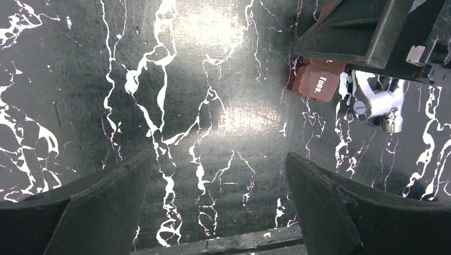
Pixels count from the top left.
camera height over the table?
0.218 meters
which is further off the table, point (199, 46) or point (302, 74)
Point (302, 74)
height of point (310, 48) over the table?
0.040 meters
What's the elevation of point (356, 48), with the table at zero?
0.081 meters
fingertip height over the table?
0.084 meters
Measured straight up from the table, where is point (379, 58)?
0.101 meters
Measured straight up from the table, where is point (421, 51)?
0.113 meters
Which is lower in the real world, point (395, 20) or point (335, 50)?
Point (335, 50)
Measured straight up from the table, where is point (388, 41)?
0.102 meters
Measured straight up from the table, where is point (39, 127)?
0.000 meters
